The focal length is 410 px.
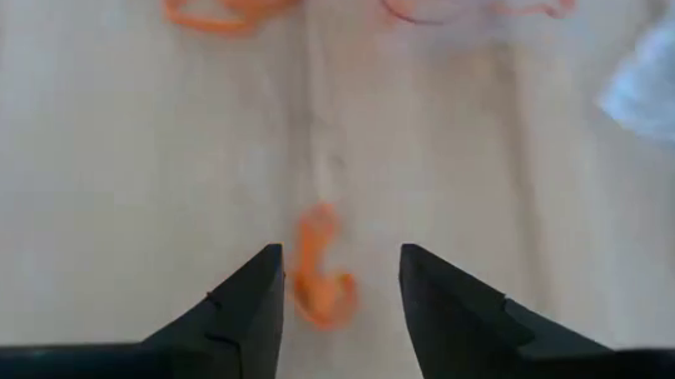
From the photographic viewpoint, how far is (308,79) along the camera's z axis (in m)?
0.183

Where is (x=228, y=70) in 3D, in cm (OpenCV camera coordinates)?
(-4.7, -5.2, 17.4)

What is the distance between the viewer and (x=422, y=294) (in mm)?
91

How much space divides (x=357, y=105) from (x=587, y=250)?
0.431 ft

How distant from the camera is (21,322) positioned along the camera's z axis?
134 mm

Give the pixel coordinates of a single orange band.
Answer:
[321, 282]

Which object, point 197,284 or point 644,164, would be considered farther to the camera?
point 644,164

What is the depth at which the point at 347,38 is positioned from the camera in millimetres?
193

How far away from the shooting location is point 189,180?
159 millimetres

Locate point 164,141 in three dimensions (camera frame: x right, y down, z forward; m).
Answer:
(-0.070, -0.019, 0.160)

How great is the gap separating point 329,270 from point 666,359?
5.22 inches

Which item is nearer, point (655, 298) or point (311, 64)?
point (311, 64)

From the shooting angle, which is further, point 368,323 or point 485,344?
point 368,323

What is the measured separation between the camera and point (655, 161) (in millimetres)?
224

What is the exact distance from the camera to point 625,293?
0.202 meters

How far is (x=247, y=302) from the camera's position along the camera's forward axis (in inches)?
2.76

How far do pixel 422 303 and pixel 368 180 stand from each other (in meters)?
0.093

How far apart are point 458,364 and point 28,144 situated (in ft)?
0.539
